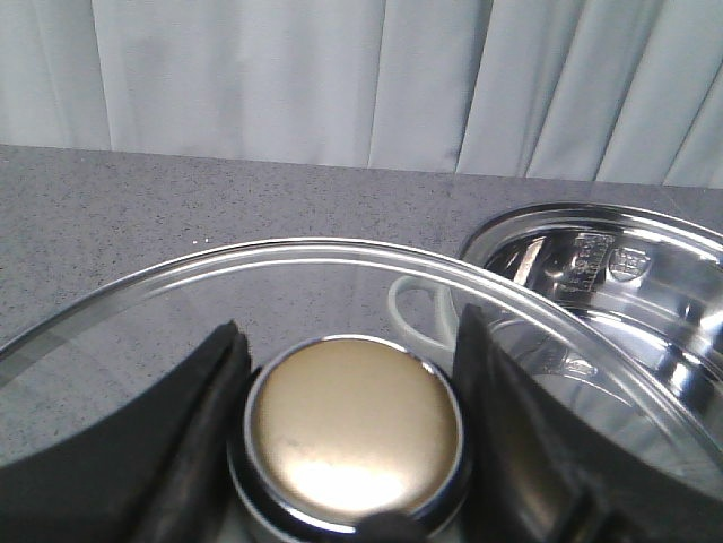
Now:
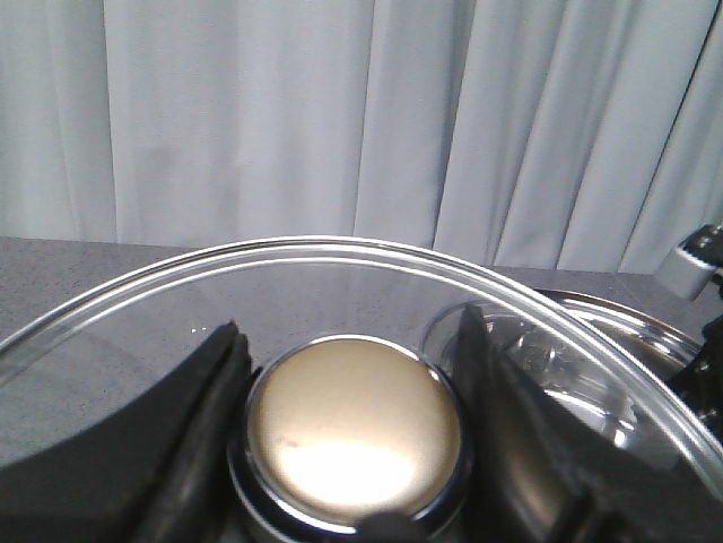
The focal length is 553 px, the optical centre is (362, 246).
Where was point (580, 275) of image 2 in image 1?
[621, 188]
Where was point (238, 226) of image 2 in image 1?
[243, 131]
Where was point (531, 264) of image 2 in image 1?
[568, 175]
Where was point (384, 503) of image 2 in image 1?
moved
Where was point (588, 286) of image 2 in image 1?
[630, 200]
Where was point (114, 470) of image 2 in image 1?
on the gripper
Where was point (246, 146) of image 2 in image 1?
[249, 38]
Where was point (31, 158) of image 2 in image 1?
[8, 54]
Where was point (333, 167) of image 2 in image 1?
[349, 63]
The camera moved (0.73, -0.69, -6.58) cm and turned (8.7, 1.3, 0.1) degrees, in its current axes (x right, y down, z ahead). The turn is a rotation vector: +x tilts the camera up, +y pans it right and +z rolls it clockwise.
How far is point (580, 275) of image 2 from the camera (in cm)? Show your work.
In image 1: (621, 188)
Lens distortion: small
Corrected for the turn = (621, 188) rotated by (-8.7, -1.3, -0.1) degrees = (605, 272)
Shift in x = 605 − 580 = 25 px
Pixels from centre = 605 − 362 = 243 px
Depth = (focal length × move right − pixels from centre × move ahead) ÷ shift = (553 × 0.73 − 243 × (-6.58)) ÷ 25 = (403.69 − (-1598.94)) ÷ 25 = 2002.63 ÷ 25 = 80.1 cm
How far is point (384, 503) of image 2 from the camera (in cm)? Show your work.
In image 1: it moved, so can't triangulate
Depth by eye ≈ 8.6 cm
